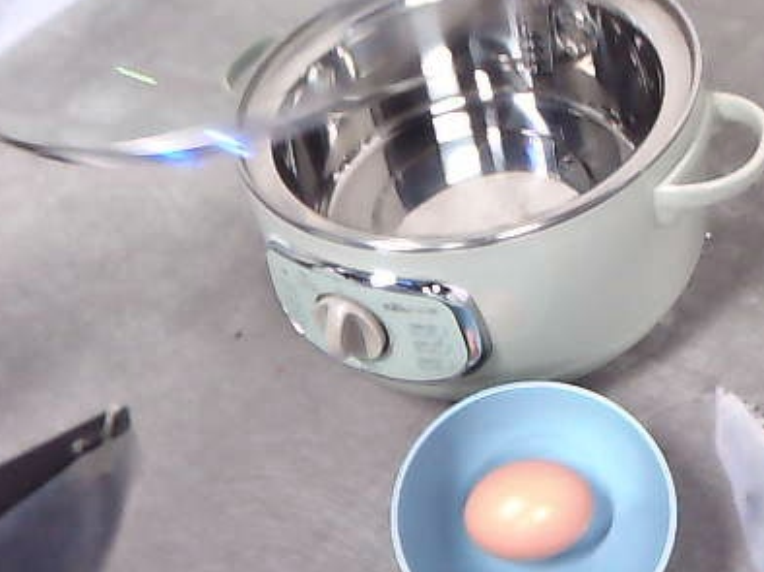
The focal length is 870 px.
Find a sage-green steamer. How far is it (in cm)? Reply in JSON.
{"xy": [576, 303], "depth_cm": 39.8}
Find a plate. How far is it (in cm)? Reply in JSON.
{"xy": [421, 543], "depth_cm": 38.7}
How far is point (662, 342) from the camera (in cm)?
47.5
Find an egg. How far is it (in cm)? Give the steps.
Location: (532, 510)
Endpoints: (464, 509), (594, 509)
Span in the image = 594 - 464 = 130 px
Actual span: about 5.8 cm
Distance = focal length * actual span / span in the image = 870 * 5.8 / 130 = 38.8 cm
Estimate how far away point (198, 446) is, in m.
0.487
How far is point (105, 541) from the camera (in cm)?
10.2
